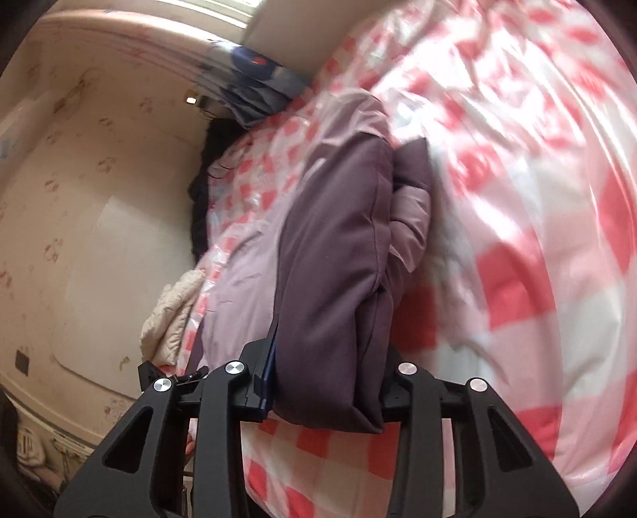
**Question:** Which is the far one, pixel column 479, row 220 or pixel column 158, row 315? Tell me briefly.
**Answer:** Pixel column 158, row 315 is more distant.

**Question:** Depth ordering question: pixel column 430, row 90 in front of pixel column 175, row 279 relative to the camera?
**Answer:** yes

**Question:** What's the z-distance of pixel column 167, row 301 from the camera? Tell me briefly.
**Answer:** It's roughly 60.5 centimeters from the lens.

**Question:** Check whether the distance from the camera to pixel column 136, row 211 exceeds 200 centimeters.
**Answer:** no

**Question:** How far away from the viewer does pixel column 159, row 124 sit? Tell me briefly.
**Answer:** 106.6 centimeters, roughly.

